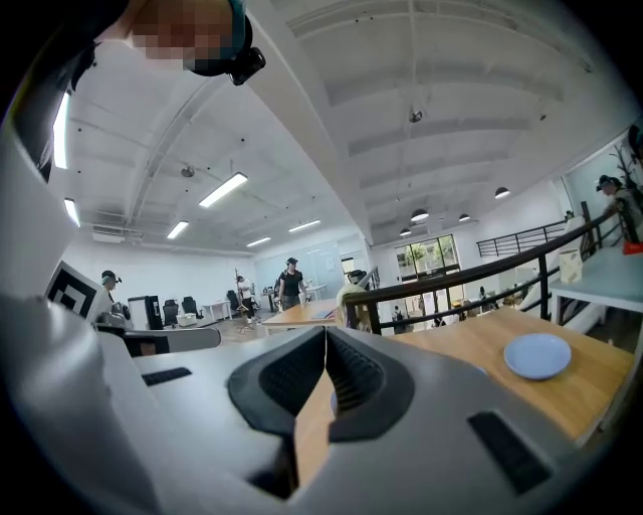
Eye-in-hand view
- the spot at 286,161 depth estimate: 9.7 feet.
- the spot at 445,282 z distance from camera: 2.5 feet.
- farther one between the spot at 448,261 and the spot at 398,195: The spot at 448,261.
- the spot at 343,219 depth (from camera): 18.0 feet.
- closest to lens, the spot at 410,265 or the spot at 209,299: The spot at 209,299.
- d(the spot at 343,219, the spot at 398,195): 7.1 feet.
